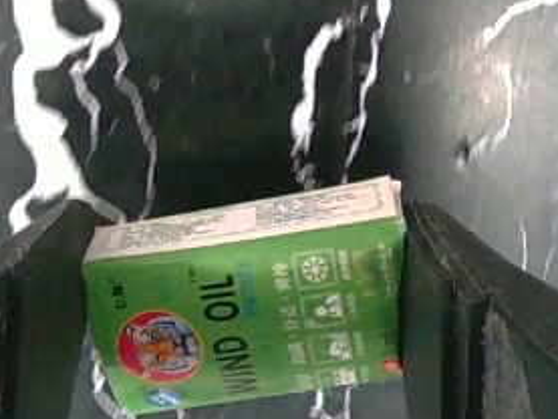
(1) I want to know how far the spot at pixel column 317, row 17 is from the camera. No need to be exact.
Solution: ~145 millimetres.
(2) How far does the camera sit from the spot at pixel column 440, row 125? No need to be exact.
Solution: ~155 millimetres.
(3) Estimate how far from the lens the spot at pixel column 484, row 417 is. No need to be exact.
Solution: ~86 millimetres.
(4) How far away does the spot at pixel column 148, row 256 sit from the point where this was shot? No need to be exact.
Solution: ~134 millimetres.
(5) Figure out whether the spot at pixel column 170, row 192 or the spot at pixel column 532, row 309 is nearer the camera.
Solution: The spot at pixel column 532, row 309.
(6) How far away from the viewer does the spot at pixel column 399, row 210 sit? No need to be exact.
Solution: ~134 millimetres.
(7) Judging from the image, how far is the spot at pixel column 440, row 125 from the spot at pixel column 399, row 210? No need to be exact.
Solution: ~29 millimetres.
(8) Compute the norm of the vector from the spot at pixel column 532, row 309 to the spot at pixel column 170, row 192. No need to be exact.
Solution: ~90 millimetres.
